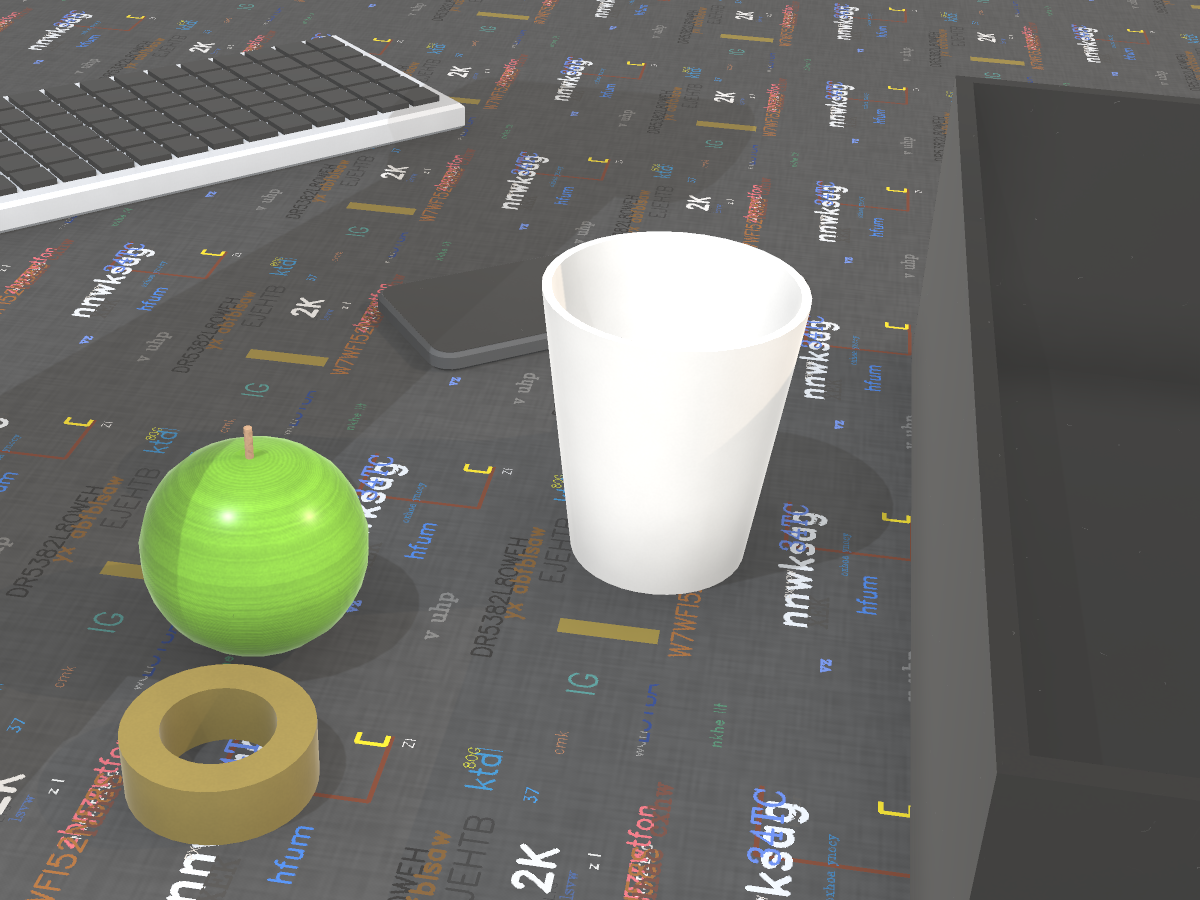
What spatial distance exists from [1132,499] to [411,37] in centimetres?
57.4

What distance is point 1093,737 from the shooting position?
0.52 metres

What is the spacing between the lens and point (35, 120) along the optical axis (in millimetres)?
867

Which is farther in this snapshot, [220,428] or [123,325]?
[123,325]

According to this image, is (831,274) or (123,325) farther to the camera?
(831,274)

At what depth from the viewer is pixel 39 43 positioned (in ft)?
3.30

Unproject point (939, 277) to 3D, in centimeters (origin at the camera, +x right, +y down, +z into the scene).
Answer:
(12.1, -6.2, 62.8)

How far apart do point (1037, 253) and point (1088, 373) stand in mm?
58

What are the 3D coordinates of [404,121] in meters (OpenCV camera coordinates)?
(-0.100, -0.168, 0.899)

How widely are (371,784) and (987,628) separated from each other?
199 mm

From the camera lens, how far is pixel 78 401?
66.7 cm

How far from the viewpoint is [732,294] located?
0.59 metres

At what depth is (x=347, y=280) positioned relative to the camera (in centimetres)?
76.6

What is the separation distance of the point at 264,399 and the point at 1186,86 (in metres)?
0.63

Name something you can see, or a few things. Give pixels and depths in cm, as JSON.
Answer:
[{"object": "cup", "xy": [667, 409], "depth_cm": 53.1}]

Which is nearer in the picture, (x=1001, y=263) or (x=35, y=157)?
(x=1001, y=263)

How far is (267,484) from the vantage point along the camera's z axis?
51.2cm

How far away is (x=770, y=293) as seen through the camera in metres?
0.58
